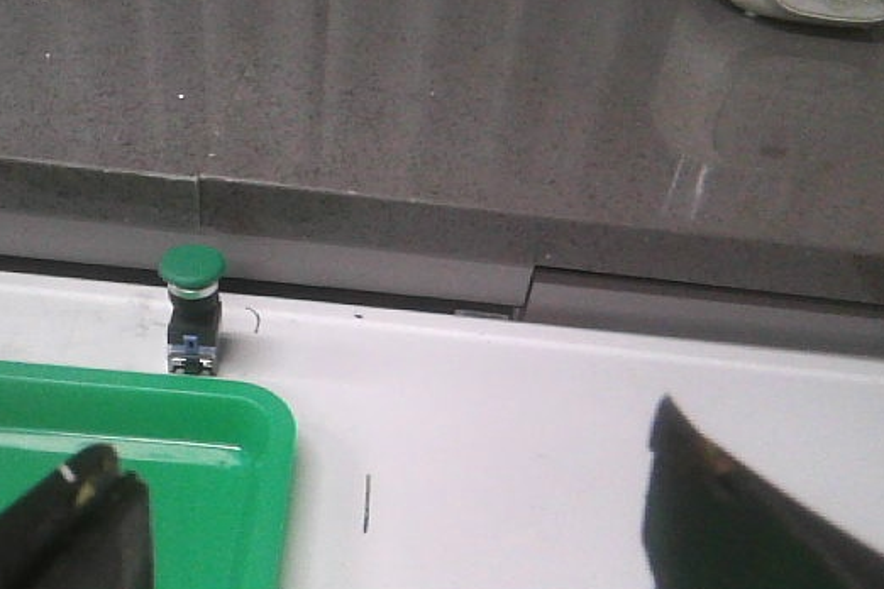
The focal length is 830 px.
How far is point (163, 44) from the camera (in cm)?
68.4
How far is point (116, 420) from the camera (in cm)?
46.3
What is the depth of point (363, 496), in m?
0.452
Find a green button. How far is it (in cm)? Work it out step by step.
Pixel: (188, 264)
Endpoints: (160, 267), (224, 267)
Size in the image = 224 − 160 = 64 px
Actual size ≈ 3.6 cm
Distance = focal length × actual size ÷ size in the image = 830 × 3.6 ÷ 64 = 46.7 cm
